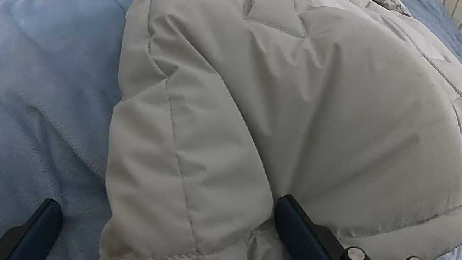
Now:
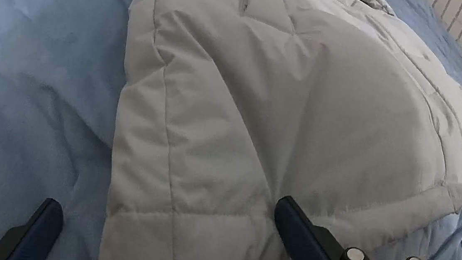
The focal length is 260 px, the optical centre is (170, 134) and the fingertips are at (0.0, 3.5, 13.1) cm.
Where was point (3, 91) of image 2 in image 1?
out of view
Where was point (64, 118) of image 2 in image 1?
[52, 142]
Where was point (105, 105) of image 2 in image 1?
[96, 122]
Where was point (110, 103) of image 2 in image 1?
[103, 120]
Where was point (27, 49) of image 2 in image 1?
[19, 62]
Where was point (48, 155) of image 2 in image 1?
[35, 181]
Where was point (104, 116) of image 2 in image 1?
[95, 136]
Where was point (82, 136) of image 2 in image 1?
[71, 162]
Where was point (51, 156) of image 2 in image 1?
[38, 183]
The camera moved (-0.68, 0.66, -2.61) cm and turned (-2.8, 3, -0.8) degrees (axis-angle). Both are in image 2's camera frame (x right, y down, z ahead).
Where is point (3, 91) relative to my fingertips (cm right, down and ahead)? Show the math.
In image 1: out of view, so can't triangulate
Estimated depth ≈ 18.1 cm
Right of the camera ≈ -14.0 cm
Down from the camera ≈ -3.6 cm
Offset = (right, down, depth) - fingertips = (-14.0, -3.6, 18.1) - (0.0, 3.5, 13.1) = (-14.0, -7.1, 5.0) cm
Would the fingertips close on that exact spot? no
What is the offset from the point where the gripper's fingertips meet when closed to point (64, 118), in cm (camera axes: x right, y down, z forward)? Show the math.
In image 1: (52, 142)
Lens distortion: small
With the camera's turn undone = (52, 142) rotated by (2.8, -3, 0.8) degrees = (35, 128)
Shift in x = 35 - 64 = -29 px
Pixels from centre = 35 - 170 = -135 px
Depth = (focal length · move right - pixels from centre · move ahead) / shift = (260 · (-0.68) - (-135) · (-2.61)) / (-29) = (-176.8 - 352.35) / (-29) = -529.15 / (-29) = 18.2 cm
Right of the camera ≈ -7.9 cm
Down from the camera ≈ -1.2 cm
Offset = (right, down, depth) - fingertips = (-7.9, -1.2, 18.2) - (0.0, 3.5, 13.1) = (-7.9, -4.7, 5.1) cm
Would the fingertips close on that exact spot? no
